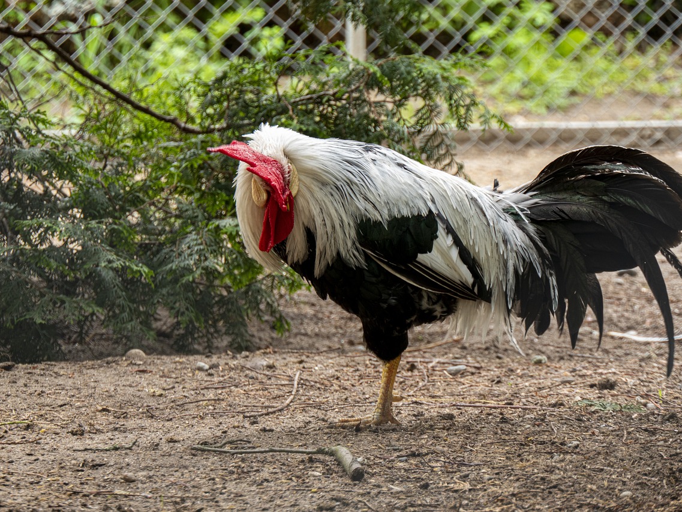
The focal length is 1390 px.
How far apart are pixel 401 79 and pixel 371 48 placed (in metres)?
4.33

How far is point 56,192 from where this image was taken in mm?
8778

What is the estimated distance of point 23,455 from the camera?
220 inches

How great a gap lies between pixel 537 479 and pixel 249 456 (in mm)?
1222

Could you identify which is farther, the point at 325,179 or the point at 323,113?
the point at 323,113

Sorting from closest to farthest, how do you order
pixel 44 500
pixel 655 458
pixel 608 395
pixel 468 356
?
pixel 44 500 → pixel 655 458 → pixel 608 395 → pixel 468 356

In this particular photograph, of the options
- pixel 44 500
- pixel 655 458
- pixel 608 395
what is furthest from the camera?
pixel 608 395

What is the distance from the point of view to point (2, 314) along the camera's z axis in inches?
315

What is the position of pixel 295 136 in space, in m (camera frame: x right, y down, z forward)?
(-0.21, -0.55, 6.37)

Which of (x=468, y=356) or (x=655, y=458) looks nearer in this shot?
(x=655, y=458)

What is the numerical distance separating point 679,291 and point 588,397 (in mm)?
3904

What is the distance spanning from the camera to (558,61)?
18578 millimetres

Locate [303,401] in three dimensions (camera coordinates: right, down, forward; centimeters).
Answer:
(-20, 77, 736)

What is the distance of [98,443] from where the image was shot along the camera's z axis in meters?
5.99

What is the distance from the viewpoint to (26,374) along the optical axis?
7603 mm

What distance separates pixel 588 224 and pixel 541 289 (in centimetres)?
45

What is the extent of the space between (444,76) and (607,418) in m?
3.25

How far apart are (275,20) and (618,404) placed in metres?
11.8

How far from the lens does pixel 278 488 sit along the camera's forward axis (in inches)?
201

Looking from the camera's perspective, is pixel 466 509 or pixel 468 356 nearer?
pixel 466 509

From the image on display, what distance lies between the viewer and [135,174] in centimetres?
931

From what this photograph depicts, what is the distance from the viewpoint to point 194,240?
28.1 feet

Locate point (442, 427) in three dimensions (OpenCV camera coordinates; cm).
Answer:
(48, 80, 656)
